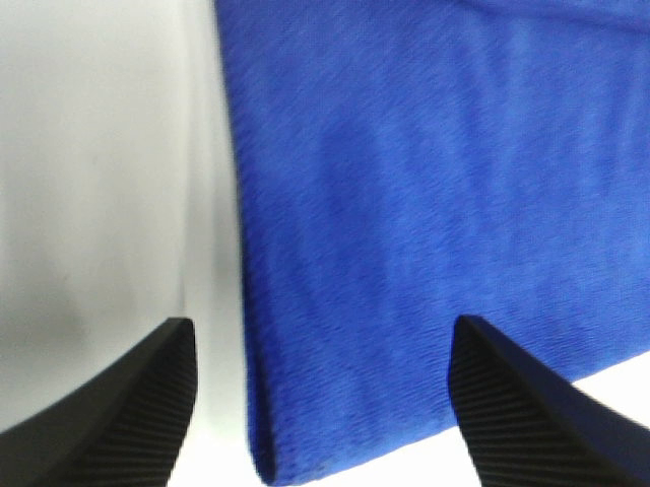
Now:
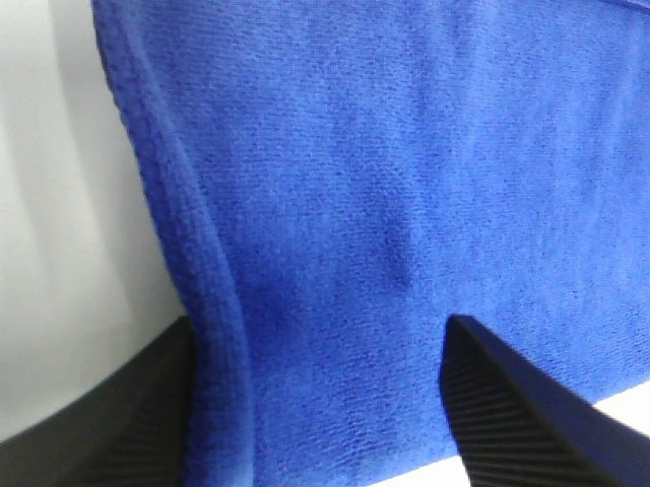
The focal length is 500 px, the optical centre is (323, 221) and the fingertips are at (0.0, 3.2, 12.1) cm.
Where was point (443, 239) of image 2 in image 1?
[492, 232]
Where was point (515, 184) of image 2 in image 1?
[545, 185]
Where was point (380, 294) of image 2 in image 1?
[445, 278]
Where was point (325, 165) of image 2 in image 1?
[404, 179]
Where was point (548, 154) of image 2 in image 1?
[572, 158]
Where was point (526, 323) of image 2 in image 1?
[559, 298]
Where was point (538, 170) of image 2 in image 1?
[564, 172]
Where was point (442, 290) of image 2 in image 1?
[492, 273]
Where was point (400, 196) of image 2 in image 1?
[459, 199]
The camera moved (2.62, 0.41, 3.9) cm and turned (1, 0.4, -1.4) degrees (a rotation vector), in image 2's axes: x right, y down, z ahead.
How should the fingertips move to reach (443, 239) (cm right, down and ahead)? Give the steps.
Same point in image 1: (492, 232)
Lens distortion: small
Without the rotation = (492, 232) rotated by (-1, -0.4, 1.4) degrees = (488, 245)
Disparity in x = 488 - 443 = 45 px
Pixels from centre = 488 - 323 = 165 px
Depth = (focal length · move right - pixels from centre · move ahead) / disparity = (500 · 2.62 - 165 · 3.9) / 45 = (1310 - 643.5) / 45 = 666.5 / 45 = 14.8 cm
Right of the camera = (x - centre x) · depth / focal length = (443 - 323) · 14.8 / 500 = 3.6 cm
Down from the camera = (y - centre y) · depth / focal length = (239 - 221) · 14.8 / 500 = 0.5 cm
From the fingertips = (right, down, depth) - fingertips = (3.6, 0.5, 14.8) - (0.0, 3.2, 12.1) = (3.6, -2.7, 2.7) cm
Between the fingers? no
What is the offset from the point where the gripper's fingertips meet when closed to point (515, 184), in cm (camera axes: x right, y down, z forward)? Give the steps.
Same point in image 1: (545, 185)
Lens distortion: small
Without the rotation = (545, 185) rotated by (-1, -0.4, 1.4) degrees = (541, 199)
Disparity in x = 541 - 515 = 26 px
Pixels from centre = 541 - 323 = 218 px
Depth = (focal length · move right - pixels from centre · move ahead) / disparity = (500 · 2.62 - 218 · 3.9) / 26 = (1310 - 850.2) / 26 = 459.8 / 26 = 17.7 cm
Right of the camera = (x - centre x) · depth / focal length = (515 - 323) · 17.7 / 500 = 6.8 cm
Down from the camera = (y - centre y) · depth / focal length = (184 - 221) · 17.7 / 500 = -1.3 cm
From the fingertips = (right, down, depth) - fingertips = (6.8, -1.3, 17.7) - (0.0, 3.2, 12.1) = (6.8, -4.5, 5.6) cm
Between the fingers? no
